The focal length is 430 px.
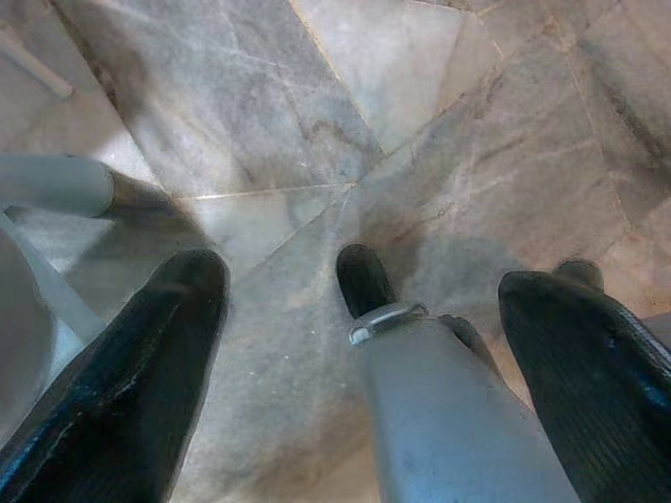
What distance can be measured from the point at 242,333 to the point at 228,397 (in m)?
0.10

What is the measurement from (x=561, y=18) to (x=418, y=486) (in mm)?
710

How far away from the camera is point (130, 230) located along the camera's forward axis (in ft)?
2.12

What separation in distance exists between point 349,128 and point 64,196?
398 millimetres

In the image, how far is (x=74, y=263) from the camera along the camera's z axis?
64.8cm

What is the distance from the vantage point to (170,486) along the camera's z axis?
7.4 cm

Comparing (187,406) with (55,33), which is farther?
(55,33)

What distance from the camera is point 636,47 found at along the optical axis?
624 mm

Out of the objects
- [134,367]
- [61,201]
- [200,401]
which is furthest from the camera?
[61,201]

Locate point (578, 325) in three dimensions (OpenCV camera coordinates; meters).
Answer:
(0.042, 0.013, 0.073)

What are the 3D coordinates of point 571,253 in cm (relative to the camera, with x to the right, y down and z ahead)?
(35.0, 0.3, 63.4)

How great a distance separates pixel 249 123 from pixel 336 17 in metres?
0.20

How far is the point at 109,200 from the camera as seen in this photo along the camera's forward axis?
63.4 cm

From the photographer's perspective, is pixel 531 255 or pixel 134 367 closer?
pixel 134 367

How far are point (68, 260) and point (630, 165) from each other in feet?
2.82

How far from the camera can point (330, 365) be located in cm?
64.7

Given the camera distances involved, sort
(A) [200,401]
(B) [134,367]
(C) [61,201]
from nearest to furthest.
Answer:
(B) [134,367] → (A) [200,401] → (C) [61,201]

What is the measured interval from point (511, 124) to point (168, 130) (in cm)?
51.4

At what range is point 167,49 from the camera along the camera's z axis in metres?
0.64

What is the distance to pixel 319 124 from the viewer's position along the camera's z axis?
63.6 cm

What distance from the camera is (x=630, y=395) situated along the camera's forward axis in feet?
0.20

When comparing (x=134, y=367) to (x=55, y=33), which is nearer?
(x=134, y=367)

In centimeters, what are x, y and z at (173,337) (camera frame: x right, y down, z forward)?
(-2.7, 1.4, 7.0)
